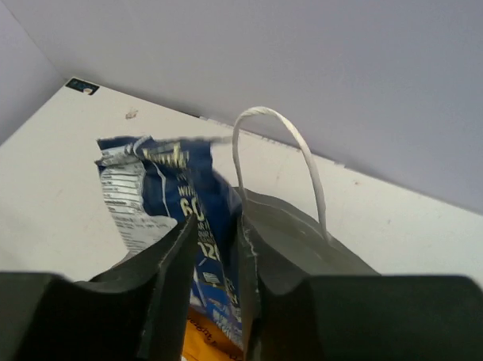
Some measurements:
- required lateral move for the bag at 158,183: Left.
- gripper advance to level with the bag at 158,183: 0.02 m.
